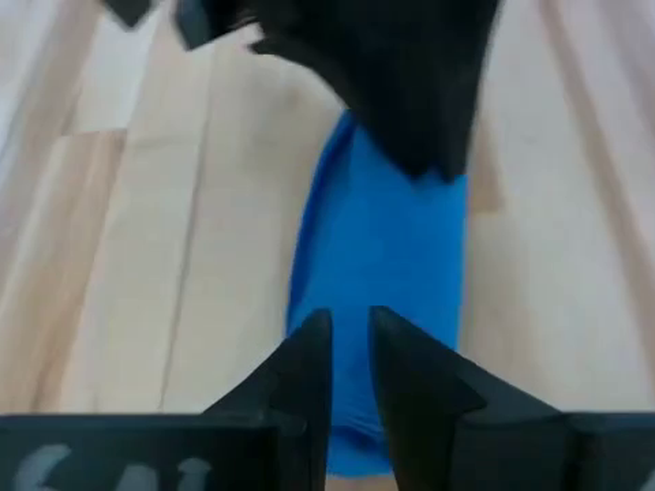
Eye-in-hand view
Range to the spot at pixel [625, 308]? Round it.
16 cm.
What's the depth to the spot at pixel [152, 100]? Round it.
24 cm.
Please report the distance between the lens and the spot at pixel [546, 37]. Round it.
21 cm.
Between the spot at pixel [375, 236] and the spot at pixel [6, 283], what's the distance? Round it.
17 cm.
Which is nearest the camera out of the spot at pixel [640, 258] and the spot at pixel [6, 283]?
The spot at pixel [640, 258].
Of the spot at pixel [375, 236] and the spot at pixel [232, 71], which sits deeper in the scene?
The spot at pixel [232, 71].
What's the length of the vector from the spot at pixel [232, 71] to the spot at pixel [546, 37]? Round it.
16 cm.
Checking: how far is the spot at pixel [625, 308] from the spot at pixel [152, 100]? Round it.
24 cm.
